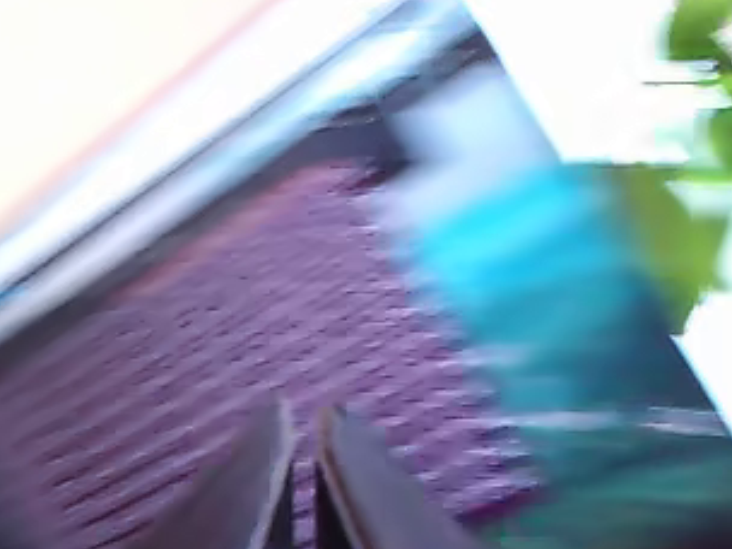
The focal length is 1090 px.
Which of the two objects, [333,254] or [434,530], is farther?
[333,254]

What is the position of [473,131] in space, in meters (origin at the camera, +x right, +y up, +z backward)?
(0.049, 0.066, -0.501)

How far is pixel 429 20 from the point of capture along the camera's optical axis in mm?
502

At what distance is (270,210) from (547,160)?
0.15 metres

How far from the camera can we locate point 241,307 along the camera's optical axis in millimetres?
578

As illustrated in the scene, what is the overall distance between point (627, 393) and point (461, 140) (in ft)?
0.44

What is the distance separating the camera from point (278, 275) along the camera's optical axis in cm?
56.4

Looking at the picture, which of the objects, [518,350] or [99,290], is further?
[99,290]

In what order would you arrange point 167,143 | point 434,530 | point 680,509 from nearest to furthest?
1. point 434,530
2. point 680,509
3. point 167,143

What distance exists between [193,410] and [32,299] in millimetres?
128

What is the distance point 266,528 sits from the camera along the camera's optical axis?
0.10 metres

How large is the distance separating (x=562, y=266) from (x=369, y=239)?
0.10 meters

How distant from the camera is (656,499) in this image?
49.7 cm

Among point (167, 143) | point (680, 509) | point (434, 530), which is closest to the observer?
point (434, 530)

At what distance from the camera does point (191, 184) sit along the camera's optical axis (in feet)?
1.90

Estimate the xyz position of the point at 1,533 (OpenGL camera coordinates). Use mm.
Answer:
(-233, -165, -699)

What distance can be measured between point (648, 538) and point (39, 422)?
36.1 centimetres

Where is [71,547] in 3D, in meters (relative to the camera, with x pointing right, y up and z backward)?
(-0.180, -0.166, -0.671)

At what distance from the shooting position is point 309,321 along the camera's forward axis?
560mm

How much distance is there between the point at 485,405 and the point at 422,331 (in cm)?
4.5

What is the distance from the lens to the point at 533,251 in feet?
1.64

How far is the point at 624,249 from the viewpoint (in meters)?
0.49
